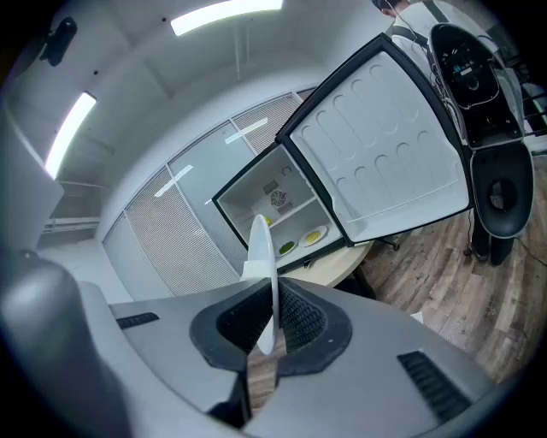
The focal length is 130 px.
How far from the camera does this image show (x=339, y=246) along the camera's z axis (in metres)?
0.475

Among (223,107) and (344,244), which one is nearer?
(344,244)

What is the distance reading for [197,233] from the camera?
154.9 centimetres

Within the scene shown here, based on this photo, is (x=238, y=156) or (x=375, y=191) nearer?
(x=375, y=191)

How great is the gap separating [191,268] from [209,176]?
1286 mm

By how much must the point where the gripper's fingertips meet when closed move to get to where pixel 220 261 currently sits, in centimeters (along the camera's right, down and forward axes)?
(-70.8, 54.7, 147.2)

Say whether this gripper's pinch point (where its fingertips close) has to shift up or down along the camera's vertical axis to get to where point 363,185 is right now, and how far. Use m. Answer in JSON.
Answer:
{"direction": "up", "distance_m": 0.136}

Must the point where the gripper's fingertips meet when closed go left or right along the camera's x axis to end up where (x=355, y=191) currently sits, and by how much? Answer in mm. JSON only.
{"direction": "right", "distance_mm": 235}

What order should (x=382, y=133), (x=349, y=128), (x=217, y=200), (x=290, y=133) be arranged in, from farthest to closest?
(x=217, y=200) → (x=290, y=133) → (x=349, y=128) → (x=382, y=133)

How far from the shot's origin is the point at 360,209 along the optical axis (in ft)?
1.106

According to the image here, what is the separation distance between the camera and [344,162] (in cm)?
30.9

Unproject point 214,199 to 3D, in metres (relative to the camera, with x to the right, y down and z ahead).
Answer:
(-0.271, -0.074, 0.558)

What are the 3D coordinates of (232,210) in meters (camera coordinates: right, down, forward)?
(-0.203, -0.024, 0.601)

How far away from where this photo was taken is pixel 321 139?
31.3cm

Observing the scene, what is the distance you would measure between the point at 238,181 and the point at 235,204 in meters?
0.173

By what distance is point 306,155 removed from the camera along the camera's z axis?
1.169 ft

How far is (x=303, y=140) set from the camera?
13.46 inches

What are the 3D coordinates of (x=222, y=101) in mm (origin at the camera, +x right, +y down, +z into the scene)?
(-783, -1737, 1499)

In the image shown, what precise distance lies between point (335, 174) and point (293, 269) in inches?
17.12

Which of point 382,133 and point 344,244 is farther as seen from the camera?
point 344,244

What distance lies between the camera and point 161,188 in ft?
4.870

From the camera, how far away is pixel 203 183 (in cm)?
155.4

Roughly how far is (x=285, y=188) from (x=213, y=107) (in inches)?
76.98

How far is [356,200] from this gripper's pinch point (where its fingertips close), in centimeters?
34.7

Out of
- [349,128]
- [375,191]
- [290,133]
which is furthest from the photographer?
[290,133]

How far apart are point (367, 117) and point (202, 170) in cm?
181.3

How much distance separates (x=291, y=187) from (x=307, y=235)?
0.259 meters
